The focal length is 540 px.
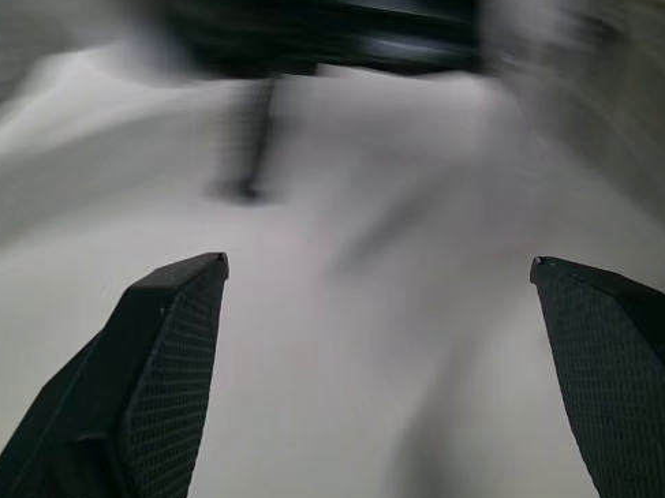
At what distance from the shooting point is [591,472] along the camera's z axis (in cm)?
8.2

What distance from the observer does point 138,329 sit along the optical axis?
0.07 metres

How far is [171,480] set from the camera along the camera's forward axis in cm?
7.1

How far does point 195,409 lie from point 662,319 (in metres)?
0.07

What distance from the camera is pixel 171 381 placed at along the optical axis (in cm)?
7.1

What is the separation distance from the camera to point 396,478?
0.13 m

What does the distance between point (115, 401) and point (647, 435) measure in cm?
6.4

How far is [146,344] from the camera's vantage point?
0.07 metres

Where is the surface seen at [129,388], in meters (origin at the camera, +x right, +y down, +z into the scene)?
(-0.023, 0.016, 0.061)

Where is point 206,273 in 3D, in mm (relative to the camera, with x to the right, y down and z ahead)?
(-21, 4, 89)

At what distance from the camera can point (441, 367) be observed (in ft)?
0.47

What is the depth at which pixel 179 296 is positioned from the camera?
0.07 meters

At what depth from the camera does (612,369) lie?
0.247 feet

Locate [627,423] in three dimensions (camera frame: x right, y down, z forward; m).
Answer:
(0.039, 0.023, 0.072)
